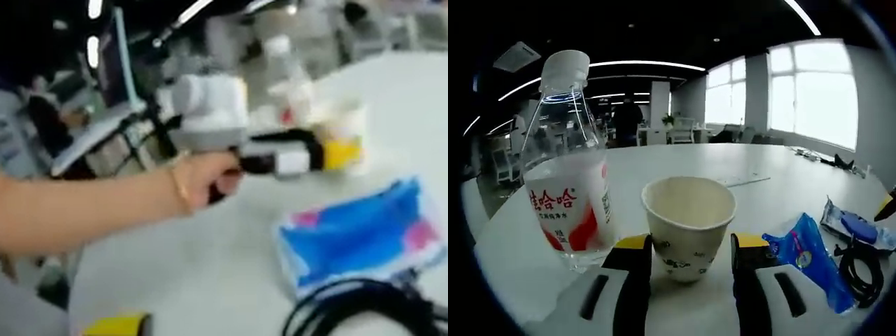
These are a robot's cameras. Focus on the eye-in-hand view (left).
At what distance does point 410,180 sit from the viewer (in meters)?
0.19

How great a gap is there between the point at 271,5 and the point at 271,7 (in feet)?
0.10

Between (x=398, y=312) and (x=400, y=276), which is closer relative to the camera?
(x=398, y=312)

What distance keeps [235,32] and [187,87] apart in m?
5.19

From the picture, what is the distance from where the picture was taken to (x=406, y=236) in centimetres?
19.0

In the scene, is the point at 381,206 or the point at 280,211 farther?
the point at 280,211

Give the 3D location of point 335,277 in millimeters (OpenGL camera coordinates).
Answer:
(83, -84, -192)

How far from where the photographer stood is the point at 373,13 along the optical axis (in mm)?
2190

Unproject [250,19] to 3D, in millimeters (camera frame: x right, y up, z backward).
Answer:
(328, 2721, -4637)

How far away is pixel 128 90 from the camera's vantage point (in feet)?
1.99

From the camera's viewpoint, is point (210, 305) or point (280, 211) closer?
point (210, 305)

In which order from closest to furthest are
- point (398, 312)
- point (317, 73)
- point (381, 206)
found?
point (398, 312) < point (381, 206) < point (317, 73)

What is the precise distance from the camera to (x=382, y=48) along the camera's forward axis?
2336mm

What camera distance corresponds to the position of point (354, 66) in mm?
829

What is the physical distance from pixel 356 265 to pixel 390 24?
10.472 ft

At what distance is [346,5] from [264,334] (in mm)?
2955

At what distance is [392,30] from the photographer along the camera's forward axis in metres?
2.38

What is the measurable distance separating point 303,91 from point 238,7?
16.773 feet

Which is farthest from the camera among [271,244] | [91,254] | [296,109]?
[91,254]

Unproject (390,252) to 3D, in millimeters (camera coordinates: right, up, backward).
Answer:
(131, -67, -188)

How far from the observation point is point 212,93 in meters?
0.25

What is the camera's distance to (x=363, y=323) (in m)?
0.15

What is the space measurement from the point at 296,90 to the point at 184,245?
0.781 feet
